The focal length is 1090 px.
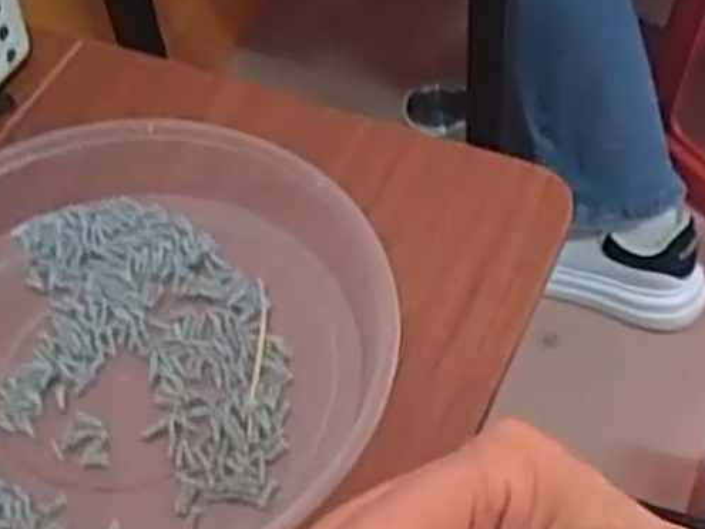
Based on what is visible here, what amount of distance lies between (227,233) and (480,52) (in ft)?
1.765

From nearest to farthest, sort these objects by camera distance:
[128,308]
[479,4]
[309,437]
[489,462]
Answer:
[489,462] < [309,437] < [128,308] < [479,4]

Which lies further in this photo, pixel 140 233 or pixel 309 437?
pixel 140 233

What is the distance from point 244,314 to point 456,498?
255 mm

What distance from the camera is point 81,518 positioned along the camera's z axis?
0.430 meters

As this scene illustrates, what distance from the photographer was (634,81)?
1.019m

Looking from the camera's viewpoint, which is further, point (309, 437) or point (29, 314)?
point (29, 314)

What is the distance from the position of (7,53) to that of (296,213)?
186 millimetres

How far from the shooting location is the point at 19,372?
0.474 metres

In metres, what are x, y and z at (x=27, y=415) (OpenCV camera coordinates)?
(-0.136, 0.064, 0.462)

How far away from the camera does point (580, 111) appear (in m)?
1.026

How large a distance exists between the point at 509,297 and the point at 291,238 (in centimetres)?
10.6

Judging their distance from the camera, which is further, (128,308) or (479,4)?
(479,4)

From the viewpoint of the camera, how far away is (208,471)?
1.445 feet

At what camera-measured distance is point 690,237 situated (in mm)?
1043

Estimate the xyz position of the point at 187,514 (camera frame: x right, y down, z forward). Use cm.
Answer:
(-6.6, 9.9, 43.0)

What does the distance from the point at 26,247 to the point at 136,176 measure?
0.061 meters

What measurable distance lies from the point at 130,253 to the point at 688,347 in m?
0.732

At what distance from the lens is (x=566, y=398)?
1055mm

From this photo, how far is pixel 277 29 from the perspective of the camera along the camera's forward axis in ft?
4.596

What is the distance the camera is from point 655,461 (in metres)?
1.034

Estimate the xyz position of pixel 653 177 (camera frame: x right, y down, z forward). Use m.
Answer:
(0.288, -0.083, 1.042)

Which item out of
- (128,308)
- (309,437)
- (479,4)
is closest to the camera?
(309,437)
